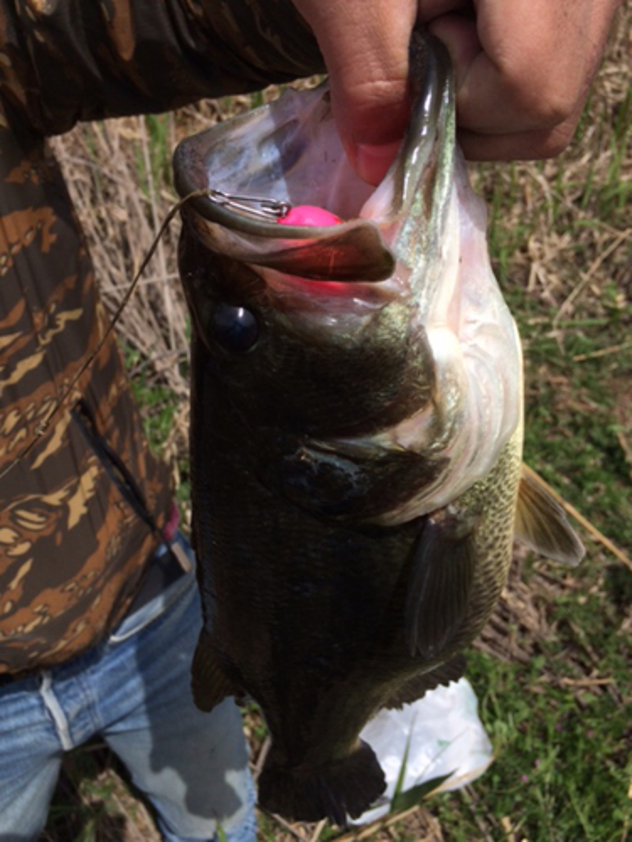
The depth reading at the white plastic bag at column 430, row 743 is 1754mm.
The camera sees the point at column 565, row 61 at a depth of 789mm.
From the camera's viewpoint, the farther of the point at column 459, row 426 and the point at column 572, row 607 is the point at column 572, row 607.
